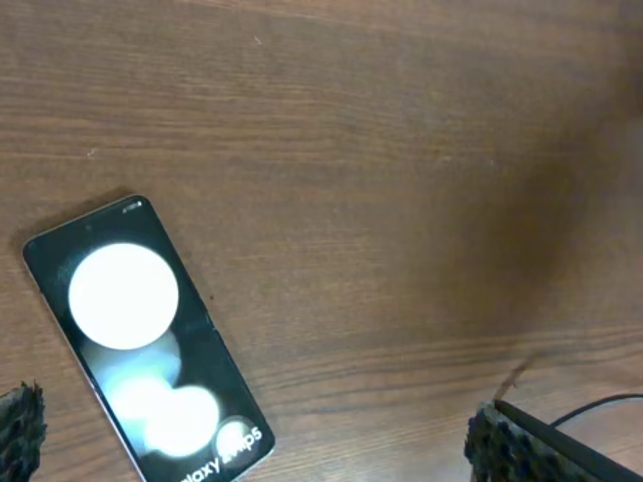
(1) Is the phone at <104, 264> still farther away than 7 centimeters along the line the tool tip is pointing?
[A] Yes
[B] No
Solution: A
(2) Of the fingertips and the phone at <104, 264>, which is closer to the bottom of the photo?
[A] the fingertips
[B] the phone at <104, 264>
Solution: A
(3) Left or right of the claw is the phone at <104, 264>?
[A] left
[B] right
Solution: A
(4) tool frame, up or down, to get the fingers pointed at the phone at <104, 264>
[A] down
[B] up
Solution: A
